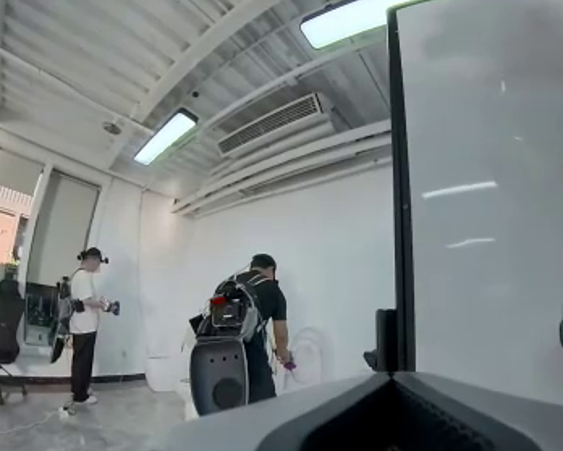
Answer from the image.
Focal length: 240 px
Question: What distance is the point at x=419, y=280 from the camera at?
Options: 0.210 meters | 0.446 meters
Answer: 0.210 meters

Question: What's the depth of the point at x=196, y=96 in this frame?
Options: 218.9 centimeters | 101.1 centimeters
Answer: 218.9 centimeters

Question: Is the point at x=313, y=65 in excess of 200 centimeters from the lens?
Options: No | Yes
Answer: No

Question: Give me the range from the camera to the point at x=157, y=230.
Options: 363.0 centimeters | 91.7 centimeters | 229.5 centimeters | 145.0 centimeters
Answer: 363.0 centimeters

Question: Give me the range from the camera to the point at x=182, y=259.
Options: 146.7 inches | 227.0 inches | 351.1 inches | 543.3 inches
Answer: 146.7 inches

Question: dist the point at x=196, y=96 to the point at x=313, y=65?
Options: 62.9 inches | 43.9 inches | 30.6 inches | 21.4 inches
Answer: 43.9 inches

